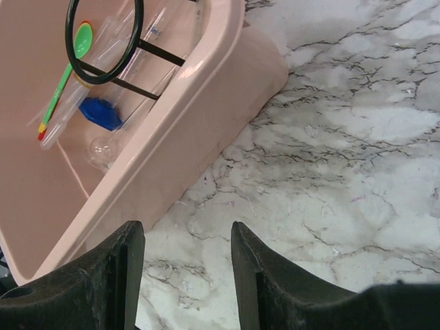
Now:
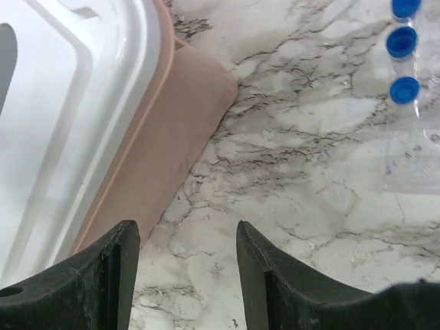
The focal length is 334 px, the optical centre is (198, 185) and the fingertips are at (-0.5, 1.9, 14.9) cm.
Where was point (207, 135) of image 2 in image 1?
[246, 120]
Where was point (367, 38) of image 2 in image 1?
out of view
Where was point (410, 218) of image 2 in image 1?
out of view
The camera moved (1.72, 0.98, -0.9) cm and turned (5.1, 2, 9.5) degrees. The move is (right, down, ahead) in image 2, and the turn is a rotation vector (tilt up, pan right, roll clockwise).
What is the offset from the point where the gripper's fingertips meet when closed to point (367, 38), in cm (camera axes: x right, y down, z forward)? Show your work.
In image 1: out of view, so can't triangulate
Depth ≈ 24.1 cm
Right of the camera ≈ 12.4 cm
Down from the camera ≈ -10.8 cm
From the fingertips = (right, down, depth) - fingertips = (12.4, -10.8, 24.1) - (-0.5, 1.9, 14.9) = (12.9, -12.7, 9.2) cm
Would closing now pinch that exact spot? no
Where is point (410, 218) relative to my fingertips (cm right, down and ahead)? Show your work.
In image 1: out of view, so can't triangulate
Depth ≈ 23.6 cm
Right of the camera ≈ 15.2 cm
Down from the camera ≈ 2.4 cm
From the fingertips = (right, down, depth) - fingertips = (15.2, 2.4, 23.6) - (-0.5, 1.9, 14.9) = (15.7, 0.5, 8.7) cm
Would closing now pinch that exact spot? no
